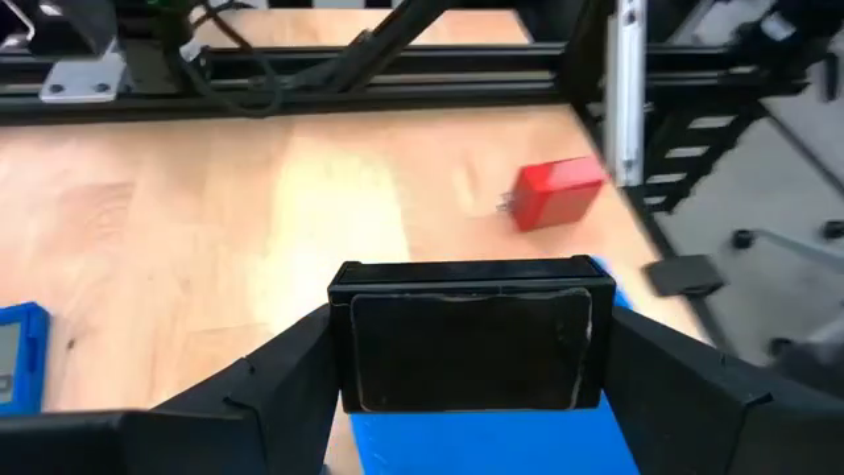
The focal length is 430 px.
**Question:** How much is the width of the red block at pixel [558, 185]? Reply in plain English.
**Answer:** Measured across, the red block at pixel [558, 185] comes to 2.5 inches.

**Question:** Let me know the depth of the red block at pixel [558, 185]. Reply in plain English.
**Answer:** The range from the camera to the red block at pixel [558, 185] is 11.5 inches.

